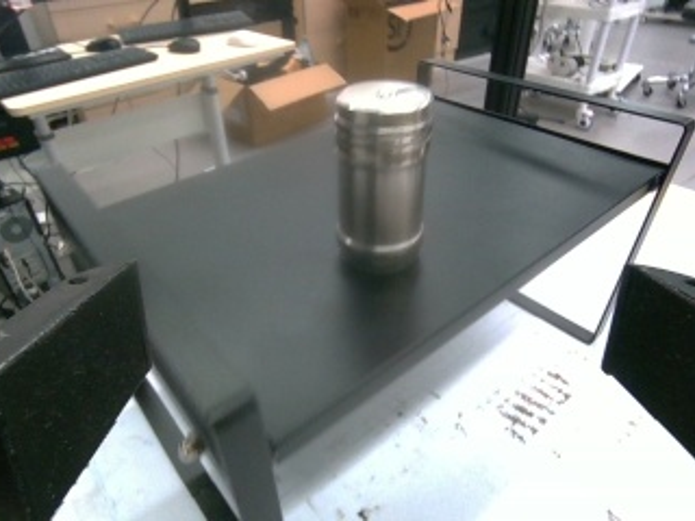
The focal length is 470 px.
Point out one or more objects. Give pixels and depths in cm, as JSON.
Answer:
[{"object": "canister", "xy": [383, 176], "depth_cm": 19.4}]

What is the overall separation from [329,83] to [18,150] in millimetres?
1578

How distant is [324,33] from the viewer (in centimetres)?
265.2

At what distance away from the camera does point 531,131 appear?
0.36 metres

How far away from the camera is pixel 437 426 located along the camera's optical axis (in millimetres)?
328

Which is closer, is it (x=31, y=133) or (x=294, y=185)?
(x=294, y=185)

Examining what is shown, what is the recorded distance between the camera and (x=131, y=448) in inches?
12.35

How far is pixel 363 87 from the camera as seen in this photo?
0.654 ft

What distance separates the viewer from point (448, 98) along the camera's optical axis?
1.357 feet

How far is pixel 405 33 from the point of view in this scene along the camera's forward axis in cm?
253.7

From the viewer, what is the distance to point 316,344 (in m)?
0.19

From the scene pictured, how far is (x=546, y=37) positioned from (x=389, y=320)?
3179 millimetres

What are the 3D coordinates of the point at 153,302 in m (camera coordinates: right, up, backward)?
(-0.068, -0.015, -0.161)

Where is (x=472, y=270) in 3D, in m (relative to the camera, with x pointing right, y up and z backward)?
(0.059, -0.005, -0.227)

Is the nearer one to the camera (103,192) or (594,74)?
(103,192)

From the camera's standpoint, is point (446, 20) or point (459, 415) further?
point (446, 20)

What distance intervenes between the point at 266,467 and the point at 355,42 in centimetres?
288.9

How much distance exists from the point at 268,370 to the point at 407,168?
0.10m
